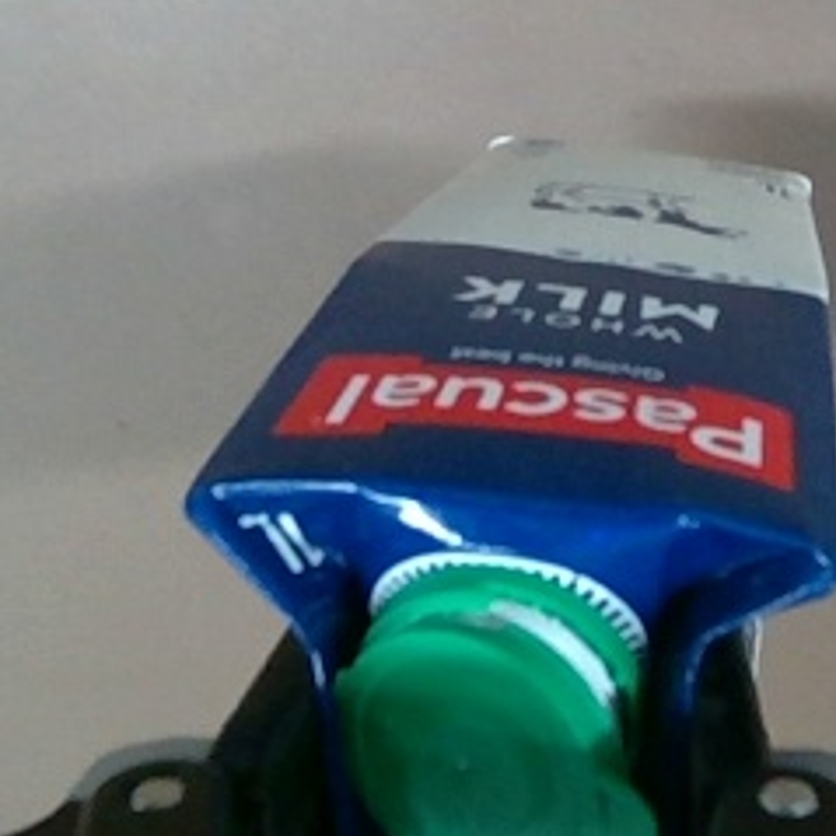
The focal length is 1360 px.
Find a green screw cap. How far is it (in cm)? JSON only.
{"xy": [491, 694], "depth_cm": 12.5}
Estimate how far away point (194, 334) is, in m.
0.459
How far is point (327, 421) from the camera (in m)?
0.142
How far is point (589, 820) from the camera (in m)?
0.125
